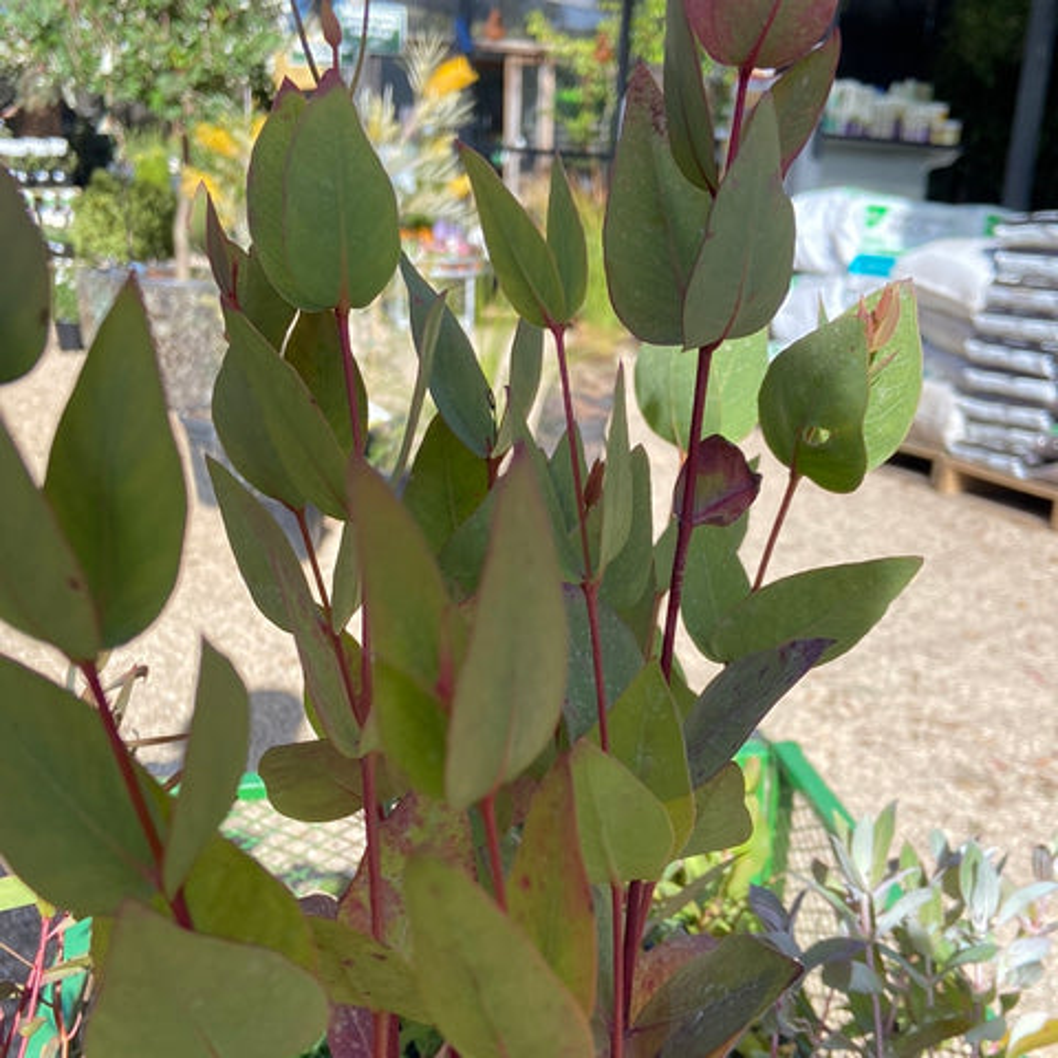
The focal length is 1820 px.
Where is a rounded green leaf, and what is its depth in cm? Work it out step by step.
Pixel: (120, 474)
Opposite edges: (124, 285), (124, 642)
Apparent size = 642 - 285 = 357 px
Real size ~ 7.7 cm
Distance from the camera = focal length * real size / apparent size = 1820 * 7.7 / 357 = 39.3 cm
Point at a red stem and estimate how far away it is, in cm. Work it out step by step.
Pixel: (583, 545)
Opposite edges: (556, 325), (609, 748)
Apparent size = sqrt((609 - 556)**2 + (748 - 325)**2) = 426 px
Real size ~ 10.0 cm
Distance from the camera = focal length * real size / apparent size = 1820 * 10.0 / 426 = 42.7 cm
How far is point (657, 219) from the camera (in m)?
0.424
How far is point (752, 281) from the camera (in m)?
0.415
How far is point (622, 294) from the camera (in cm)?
42.5
